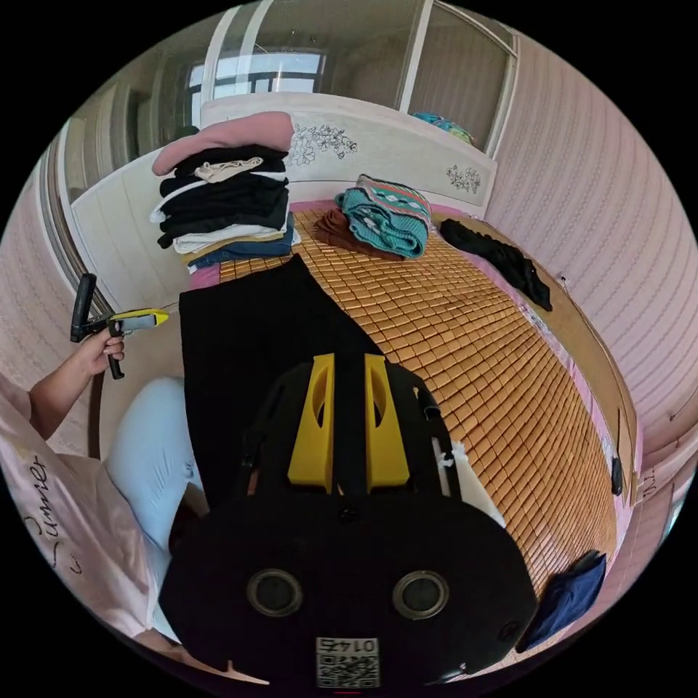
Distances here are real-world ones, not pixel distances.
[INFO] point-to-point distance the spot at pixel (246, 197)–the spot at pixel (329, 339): 35cm
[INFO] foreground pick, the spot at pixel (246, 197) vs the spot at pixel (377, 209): the spot at pixel (246, 197)
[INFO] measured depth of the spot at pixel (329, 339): 35cm
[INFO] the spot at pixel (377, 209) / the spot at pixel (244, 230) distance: 33cm
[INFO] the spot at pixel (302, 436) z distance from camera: 7cm
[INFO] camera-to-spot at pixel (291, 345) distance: 34cm
